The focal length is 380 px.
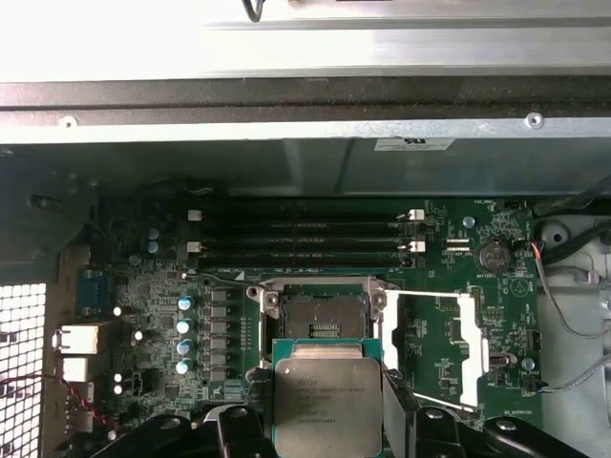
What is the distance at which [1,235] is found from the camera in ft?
0.547

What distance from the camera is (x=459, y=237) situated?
0.836ft

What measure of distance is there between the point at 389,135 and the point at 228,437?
92 mm

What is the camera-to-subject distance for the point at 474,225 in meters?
0.255

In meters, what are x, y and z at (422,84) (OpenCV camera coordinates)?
(0.034, -0.043, 0.109)

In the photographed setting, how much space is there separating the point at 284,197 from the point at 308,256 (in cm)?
4.4

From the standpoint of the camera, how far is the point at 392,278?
0.253m

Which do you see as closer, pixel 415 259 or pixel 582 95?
pixel 582 95

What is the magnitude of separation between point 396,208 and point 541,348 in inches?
5.60

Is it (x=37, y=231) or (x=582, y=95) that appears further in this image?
(x=37, y=231)

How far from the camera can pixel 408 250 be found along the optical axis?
0.246 meters

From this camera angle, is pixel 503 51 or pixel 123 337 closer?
pixel 123 337

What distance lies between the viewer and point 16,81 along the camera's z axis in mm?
112

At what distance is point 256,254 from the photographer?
0.255 m

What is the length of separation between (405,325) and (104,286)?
0.670 feet

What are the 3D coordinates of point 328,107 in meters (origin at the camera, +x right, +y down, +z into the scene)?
(0.007, -0.037, 0.110)

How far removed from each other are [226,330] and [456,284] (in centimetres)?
15.6

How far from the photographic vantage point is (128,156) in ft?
0.558

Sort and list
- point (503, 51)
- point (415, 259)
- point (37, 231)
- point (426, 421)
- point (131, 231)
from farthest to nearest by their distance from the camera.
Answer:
point (503, 51) > point (131, 231) > point (415, 259) > point (37, 231) > point (426, 421)

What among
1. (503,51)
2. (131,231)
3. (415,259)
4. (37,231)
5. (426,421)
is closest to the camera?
(426,421)

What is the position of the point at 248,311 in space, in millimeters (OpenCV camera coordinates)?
(-38, 52, 252)

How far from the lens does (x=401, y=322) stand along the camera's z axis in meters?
0.250

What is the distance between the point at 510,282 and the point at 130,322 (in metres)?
0.257
